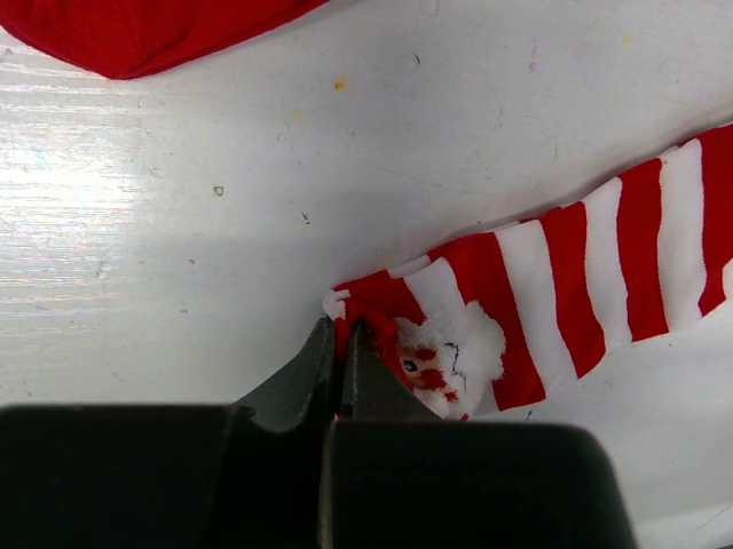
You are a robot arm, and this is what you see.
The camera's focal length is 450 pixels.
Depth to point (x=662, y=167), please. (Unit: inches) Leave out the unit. 6.0
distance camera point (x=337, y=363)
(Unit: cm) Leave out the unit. 11.0
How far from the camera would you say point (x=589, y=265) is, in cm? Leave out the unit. 15.9
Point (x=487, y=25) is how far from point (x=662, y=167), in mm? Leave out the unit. 81
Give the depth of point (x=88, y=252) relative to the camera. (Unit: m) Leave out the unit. 0.121
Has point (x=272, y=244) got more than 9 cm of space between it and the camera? yep
